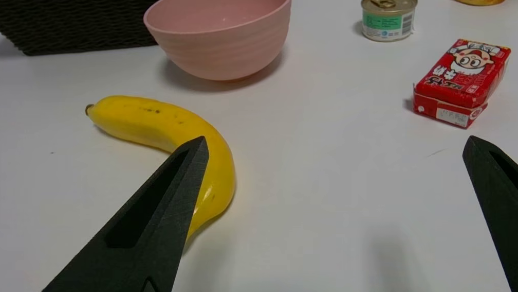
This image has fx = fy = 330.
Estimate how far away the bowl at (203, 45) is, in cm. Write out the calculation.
Real span: about 12.7 cm
Edge pixels: (155, 39), (289, 22)
Span in the image = sqrt((289 - 155)^2 + (39 - 22)^2) = 135 px
Depth = focal length * real span / span in the image = 330 * 12.7 / 135 = 31.0 cm
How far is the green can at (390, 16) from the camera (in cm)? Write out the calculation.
Real span: about 5.8 cm
Edge pixels: (363, 16), (413, 16)
Span in the image = 413 - 363 = 50 px
Depth = focal length * real span / span in the image = 330 * 5.8 / 50 = 38.3 cm
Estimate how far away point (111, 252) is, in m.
0.071
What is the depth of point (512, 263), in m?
0.087
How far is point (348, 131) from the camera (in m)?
0.292
